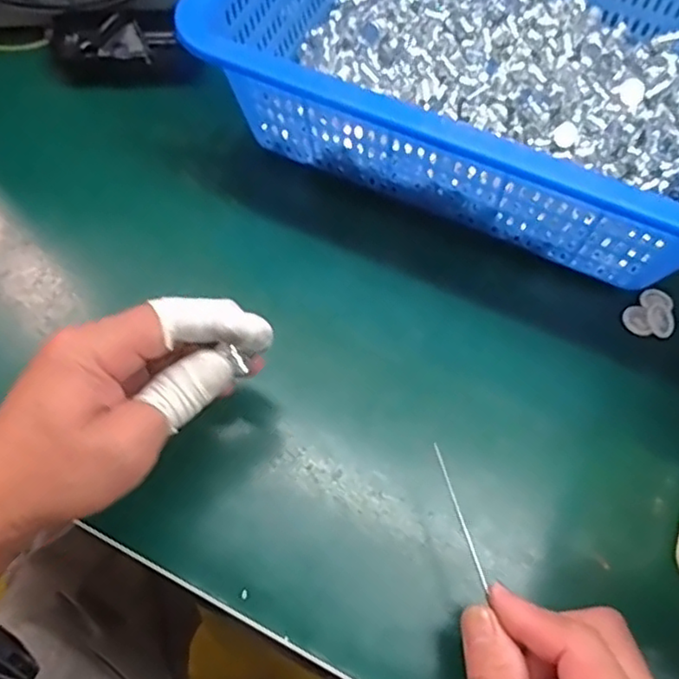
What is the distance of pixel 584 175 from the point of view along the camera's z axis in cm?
32.0

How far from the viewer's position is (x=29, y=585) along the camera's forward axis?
487 mm

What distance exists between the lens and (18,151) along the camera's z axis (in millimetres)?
474

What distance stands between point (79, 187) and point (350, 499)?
0.287 meters

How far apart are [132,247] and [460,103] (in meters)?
0.242

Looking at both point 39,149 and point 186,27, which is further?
point 39,149

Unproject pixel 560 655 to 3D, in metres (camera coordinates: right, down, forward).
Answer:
(0.089, 0.129, 0.257)

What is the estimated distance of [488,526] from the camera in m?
0.349

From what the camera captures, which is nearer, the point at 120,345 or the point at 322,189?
the point at 120,345

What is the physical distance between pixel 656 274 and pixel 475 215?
0.372 feet

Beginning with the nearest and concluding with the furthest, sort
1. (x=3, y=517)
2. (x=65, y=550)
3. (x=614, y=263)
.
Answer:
(x=3, y=517)
(x=614, y=263)
(x=65, y=550)

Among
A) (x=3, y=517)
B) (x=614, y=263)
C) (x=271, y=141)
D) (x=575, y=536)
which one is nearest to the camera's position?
(x=3, y=517)

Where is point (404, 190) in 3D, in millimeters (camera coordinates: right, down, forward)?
(42, -96, 428)

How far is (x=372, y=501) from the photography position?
1.152 ft

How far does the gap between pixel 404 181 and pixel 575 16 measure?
201mm

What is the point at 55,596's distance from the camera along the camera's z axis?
482 millimetres

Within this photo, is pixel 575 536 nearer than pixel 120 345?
No

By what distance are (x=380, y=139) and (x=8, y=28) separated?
336 mm

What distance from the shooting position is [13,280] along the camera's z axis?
40.9 centimetres

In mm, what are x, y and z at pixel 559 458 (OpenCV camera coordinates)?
(129, 71, 379)

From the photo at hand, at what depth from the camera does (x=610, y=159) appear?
42.6 cm

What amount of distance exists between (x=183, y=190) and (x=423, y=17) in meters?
0.210

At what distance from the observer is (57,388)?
258 mm
